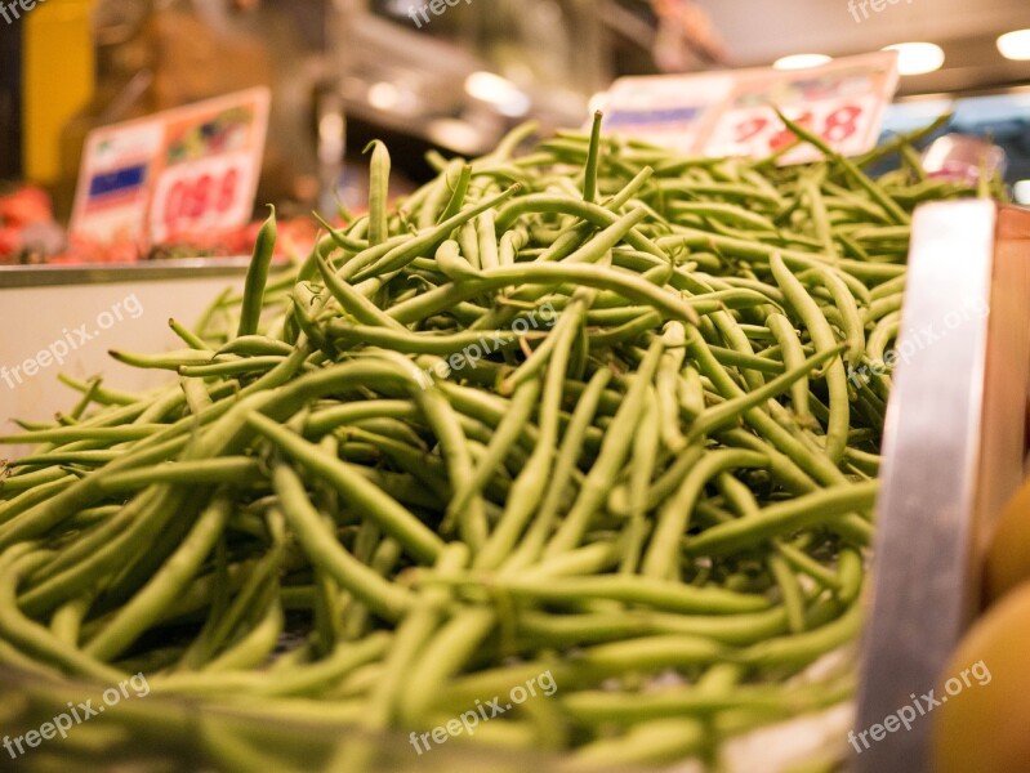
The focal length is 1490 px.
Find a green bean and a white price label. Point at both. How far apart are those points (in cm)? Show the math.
Green bean: at (634, 593), depth ≈ 60.0 cm
White price label: at (174, 173), depth ≈ 117.9 cm
Offset in the image plane ≈ 40.6 cm
Depth offset = 117.9 − 60.0 = 57.9 cm
Straight-line distance = √(offset in the image plane² + depth offset²) = √(40.6² + 57.9²) = 70.7 cm
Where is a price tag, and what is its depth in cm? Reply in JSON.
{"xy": [752, 108], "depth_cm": 104.2}
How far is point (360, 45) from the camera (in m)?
1.683
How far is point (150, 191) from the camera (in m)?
1.194
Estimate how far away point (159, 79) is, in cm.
144.7
